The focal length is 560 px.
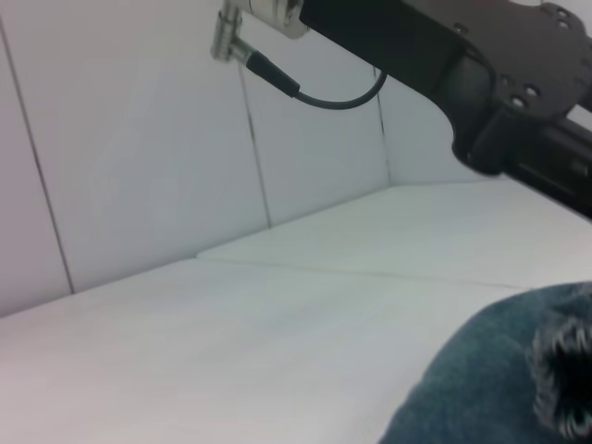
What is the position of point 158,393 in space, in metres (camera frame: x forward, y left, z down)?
(0.445, 0.113, 0.134)

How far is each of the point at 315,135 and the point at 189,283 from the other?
0.500 metres

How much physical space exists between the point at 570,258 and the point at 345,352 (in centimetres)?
28.9

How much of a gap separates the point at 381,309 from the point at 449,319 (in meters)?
0.077

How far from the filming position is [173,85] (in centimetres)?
94.2

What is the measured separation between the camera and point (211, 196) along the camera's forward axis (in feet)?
3.290

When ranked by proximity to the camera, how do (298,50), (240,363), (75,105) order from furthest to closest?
(298,50), (75,105), (240,363)

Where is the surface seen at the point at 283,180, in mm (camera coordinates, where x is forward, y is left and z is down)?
(1113, 37, -85)

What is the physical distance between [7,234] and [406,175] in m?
0.852

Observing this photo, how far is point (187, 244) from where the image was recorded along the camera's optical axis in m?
0.976

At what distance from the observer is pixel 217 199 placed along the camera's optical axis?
1.012 m

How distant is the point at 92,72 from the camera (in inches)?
33.61

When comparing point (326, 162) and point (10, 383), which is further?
point (326, 162)

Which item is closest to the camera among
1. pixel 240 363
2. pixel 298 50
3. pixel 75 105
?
pixel 240 363

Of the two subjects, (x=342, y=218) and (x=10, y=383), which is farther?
(x=342, y=218)

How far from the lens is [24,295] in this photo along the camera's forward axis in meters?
0.806

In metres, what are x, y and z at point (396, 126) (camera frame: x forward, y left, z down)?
(1.288, -0.216, -0.223)

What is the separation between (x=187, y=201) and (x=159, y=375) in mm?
525

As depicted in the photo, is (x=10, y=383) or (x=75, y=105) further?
(x=75, y=105)

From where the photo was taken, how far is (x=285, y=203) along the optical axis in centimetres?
112.0

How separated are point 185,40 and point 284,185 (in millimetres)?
327

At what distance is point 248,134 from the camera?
1049 millimetres

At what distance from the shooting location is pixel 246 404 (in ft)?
1.302
